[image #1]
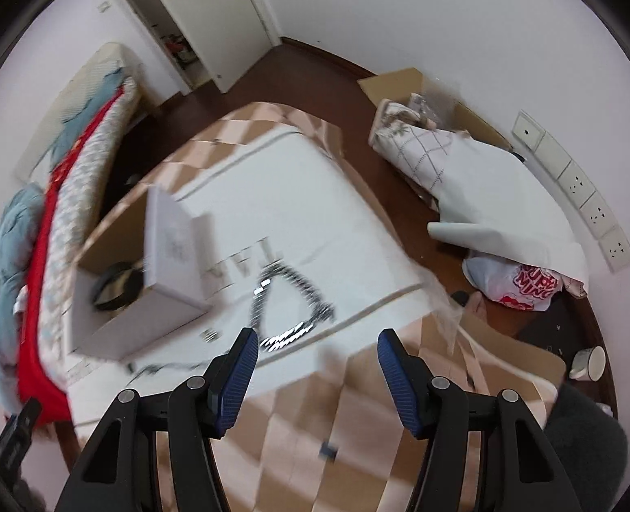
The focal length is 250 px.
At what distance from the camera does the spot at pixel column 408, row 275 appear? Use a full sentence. The distance from the camera to the spot at pixel column 408, row 275 is 18.4 cm.
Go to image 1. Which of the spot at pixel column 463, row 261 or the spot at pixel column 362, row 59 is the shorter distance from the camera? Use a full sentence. Comparing the spot at pixel column 463, row 261 with the spot at pixel column 362, row 59, the nearer to the camera is the spot at pixel column 463, row 261.
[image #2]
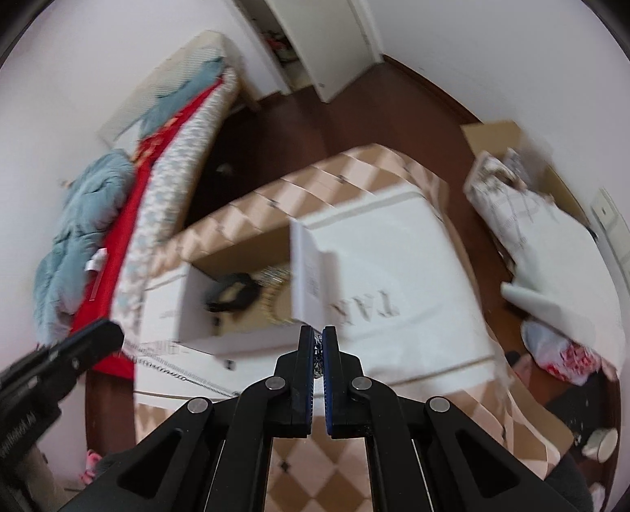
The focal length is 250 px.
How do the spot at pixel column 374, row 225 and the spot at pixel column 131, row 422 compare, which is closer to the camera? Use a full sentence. In this photo, of the spot at pixel column 374, row 225 and the spot at pixel column 131, row 422, the one closer to the camera is the spot at pixel column 374, row 225.
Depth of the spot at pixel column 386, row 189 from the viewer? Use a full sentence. The distance between the lens and the spot at pixel column 386, row 189 is 34.6 cm.
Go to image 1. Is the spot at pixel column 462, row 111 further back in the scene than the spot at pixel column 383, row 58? No
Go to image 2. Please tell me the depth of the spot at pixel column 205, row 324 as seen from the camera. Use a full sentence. The range from the camera to the spot at pixel column 205, row 324 is 32.7 cm.
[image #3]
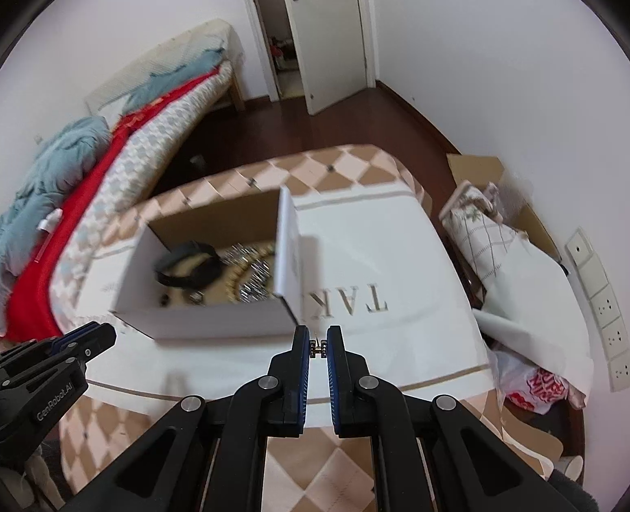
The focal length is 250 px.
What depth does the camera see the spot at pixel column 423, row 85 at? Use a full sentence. Relative to the camera, the spot at pixel column 423, row 85 sits at a depth of 111.1 cm.
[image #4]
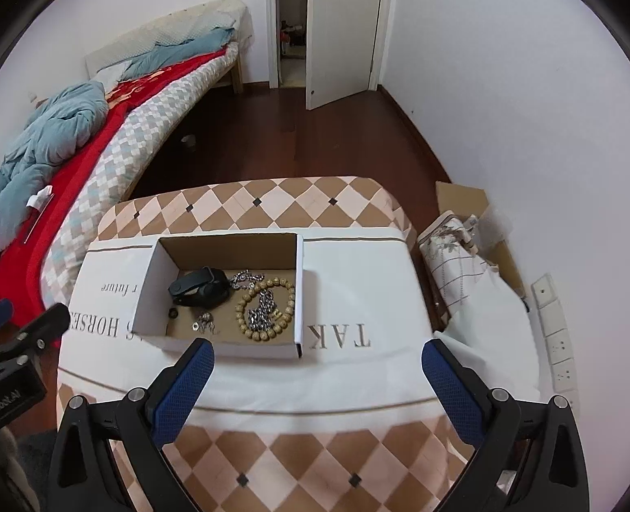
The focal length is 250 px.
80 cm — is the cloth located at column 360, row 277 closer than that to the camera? Yes
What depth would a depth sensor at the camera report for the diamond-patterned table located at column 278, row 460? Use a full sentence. Looking through the camera, the diamond-patterned table located at column 278, row 460 is about 19.9 cm away.
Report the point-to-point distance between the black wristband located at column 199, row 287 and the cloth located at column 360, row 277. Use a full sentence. The Euclidean distance from the black wristband located at column 199, row 287 to the cloth located at column 360, row 277 measures 20.4 cm.
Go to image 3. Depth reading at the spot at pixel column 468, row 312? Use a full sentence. Relative to the camera, the spot at pixel column 468, row 312 sits at a depth of 20.7 cm.
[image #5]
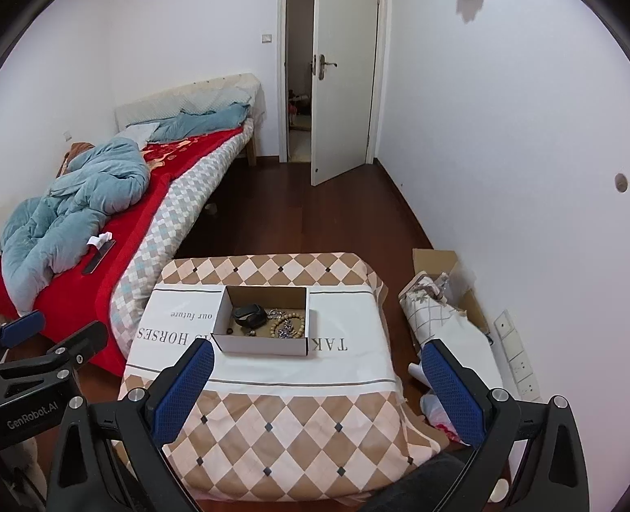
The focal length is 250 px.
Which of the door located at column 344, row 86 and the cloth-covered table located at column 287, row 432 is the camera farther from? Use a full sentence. Checking the door located at column 344, row 86 against the cloth-covered table located at column 287, row 432, the farther from the camera turns out to be the door.
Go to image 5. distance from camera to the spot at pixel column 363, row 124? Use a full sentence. The spot at pixel column 363, row 124 appears at a camera distance of 210.5 cm.
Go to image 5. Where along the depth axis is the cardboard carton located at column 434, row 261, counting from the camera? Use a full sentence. The distance between the lens and the cardboard carton located at column 434, row 261 is 101.6 cm.
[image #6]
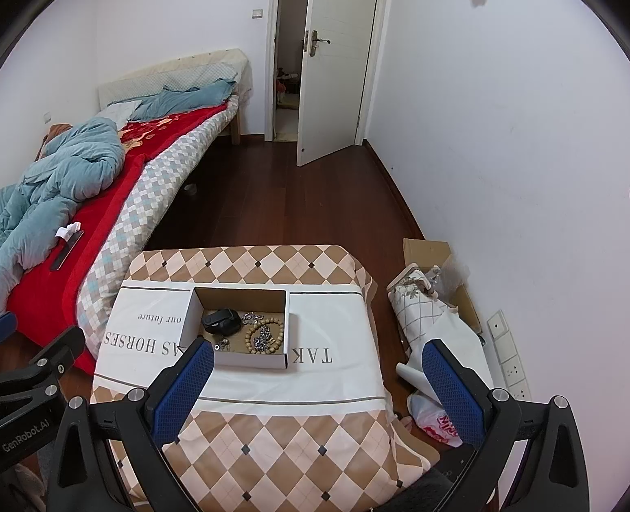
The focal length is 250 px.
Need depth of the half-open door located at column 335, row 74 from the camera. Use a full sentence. From the lens, the half-open door located at column 335, row 74 is about 154.0 cm away.
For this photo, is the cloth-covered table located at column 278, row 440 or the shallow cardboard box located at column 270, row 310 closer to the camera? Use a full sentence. Measured from the camera, the closer of the cloth-covered table located at column 278, row 440 and the shallow cardboard box located at column 270, row 310 is the cloth-covered table.
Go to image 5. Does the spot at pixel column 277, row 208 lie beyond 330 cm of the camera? No
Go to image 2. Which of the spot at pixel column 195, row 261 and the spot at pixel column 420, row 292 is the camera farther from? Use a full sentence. Of the pair the spot at pixel column 195, row 261 and the spot at pixel column 420, row 292, the one farther out is the spot at pixel column 195, row 261.
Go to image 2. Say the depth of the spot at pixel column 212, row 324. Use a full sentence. The distance between the lens and the spot at pixel column 212, row 324 is 34.2 cm.
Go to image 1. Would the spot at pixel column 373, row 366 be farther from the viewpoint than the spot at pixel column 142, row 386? No
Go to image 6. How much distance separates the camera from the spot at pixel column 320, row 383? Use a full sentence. Looking through the camera, the spot at pixel column 320, row 383 is about 39.4 cm away.
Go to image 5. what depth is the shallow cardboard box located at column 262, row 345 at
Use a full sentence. The camera sees the shallow cardboard box located at column 262, row 345 at a depth of 44.4 cm.
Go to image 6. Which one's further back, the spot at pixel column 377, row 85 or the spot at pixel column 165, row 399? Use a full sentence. Ranking the spot at pixel column 377, row 85 and the spot at pixel column 165, row 399 by depth, the farther comes out as the spot at pixel column 377, row 85.
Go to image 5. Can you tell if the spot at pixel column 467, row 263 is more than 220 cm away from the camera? No
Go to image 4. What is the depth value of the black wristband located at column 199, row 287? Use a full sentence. The z-distance from the camera to the black wristband located at column 199, row 287 is 27.6 cm.
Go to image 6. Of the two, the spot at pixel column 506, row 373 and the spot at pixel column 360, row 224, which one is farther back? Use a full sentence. Of the spot at pixel column 506, row 373 and the spot at pixel column 360, row 224, the one farther from the camera is the spot at pixel column 360, row 224.
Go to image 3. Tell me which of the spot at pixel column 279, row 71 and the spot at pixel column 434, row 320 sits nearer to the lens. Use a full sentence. Between the spot at pixel column 434, row 320 and the spot at pixel column 279, row 71, the nearer to the camera turns out to be the spot at pixel column 434, row 320.
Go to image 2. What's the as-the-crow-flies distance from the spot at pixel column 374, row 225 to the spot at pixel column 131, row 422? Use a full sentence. The spot at pixel column 374, row 225 and the spot at pixel column 131, row 422 sit about 153.7 cm from each other.
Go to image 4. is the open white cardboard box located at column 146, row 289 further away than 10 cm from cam Yes
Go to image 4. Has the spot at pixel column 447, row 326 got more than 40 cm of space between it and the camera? Yes
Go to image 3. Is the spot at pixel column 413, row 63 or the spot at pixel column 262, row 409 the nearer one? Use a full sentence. Between the spot at pixel column 262, row 409 and the spot at pixel column 413, row 63, the nearer to the camera turns out to be the spot at pixel column 262, row 409.
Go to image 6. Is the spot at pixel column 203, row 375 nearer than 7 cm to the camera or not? No
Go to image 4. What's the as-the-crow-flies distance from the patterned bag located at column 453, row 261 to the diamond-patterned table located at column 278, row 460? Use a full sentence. The distance of the patterned bag located at column 453, row 261 from the diamond-patterned table located at column 278, row 460 is about 65.1 cm.
